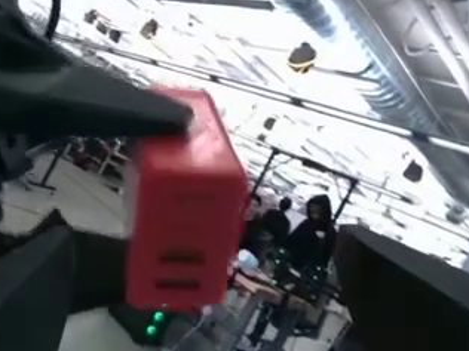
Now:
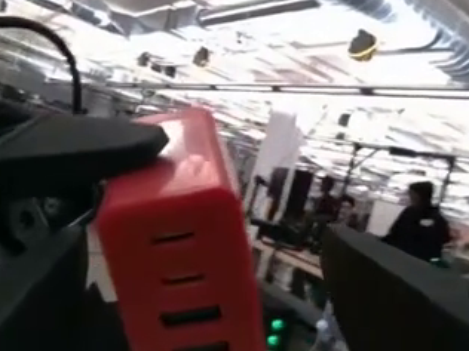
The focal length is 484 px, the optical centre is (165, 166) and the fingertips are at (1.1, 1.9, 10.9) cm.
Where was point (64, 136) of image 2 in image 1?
[104, 91]
